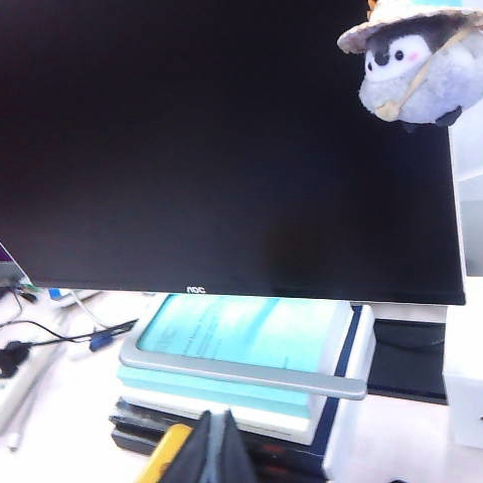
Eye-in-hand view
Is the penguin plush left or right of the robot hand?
right
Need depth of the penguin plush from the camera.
20.5 centimeters
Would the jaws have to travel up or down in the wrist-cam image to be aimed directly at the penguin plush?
up
